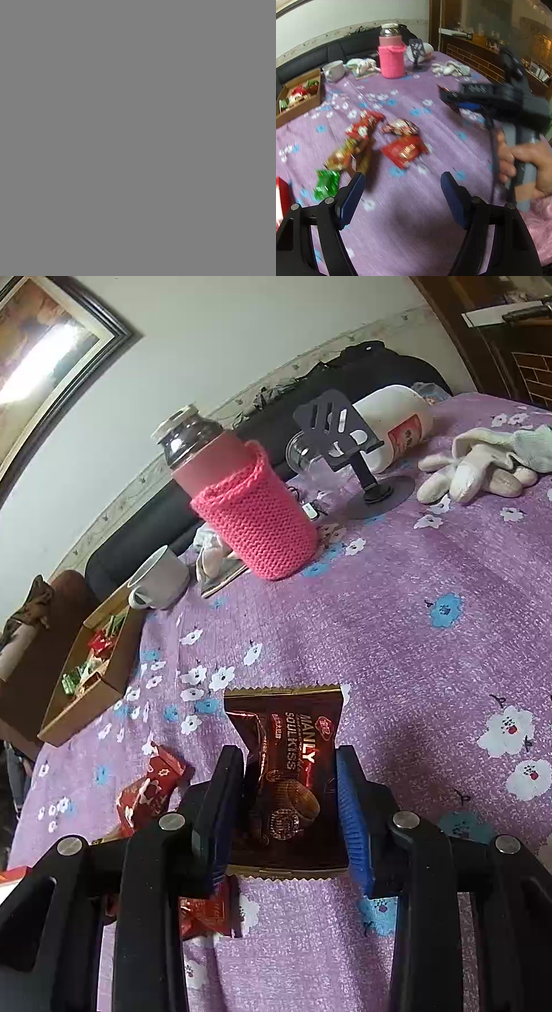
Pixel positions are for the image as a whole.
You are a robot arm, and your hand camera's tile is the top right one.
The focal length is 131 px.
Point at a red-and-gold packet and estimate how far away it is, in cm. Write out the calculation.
Location: (404, 152)
Edges: (390, 160), (420, 137)
Size in pixels = sqrt((420 - 390)**2 + (160 - 137)**2) = 38 px
Physical size ~ 6.5 cm
Depth = focal length * physical size / size in pixels = 131 * 6.5 / 38 = 22.4 cm
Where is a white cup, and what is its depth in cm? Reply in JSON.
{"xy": [334, 69], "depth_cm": 39.0}
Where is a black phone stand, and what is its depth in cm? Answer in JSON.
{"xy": [417, 55], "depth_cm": 41.7}
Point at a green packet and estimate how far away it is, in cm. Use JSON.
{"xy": [327, 183], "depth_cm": 17.5}
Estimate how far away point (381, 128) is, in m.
0.259
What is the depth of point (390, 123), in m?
0.271
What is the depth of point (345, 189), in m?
0.087
